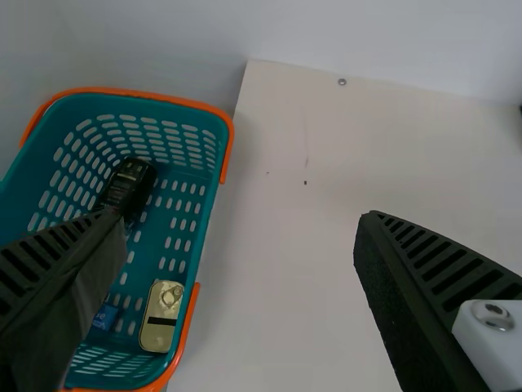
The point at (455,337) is 36 centimetres above the tabletop.
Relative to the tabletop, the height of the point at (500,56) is 9 centimetres.
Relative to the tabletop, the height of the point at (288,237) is 0 centimetres.
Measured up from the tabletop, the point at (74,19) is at 3 centimetres.
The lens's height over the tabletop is 43 centimetres.
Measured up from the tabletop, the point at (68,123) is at 2 centimetres.
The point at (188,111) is 3 centimetres above the tabletop.
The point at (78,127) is 0 centimetres above the tabletop.
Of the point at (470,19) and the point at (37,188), the point at (470,19) is higher.
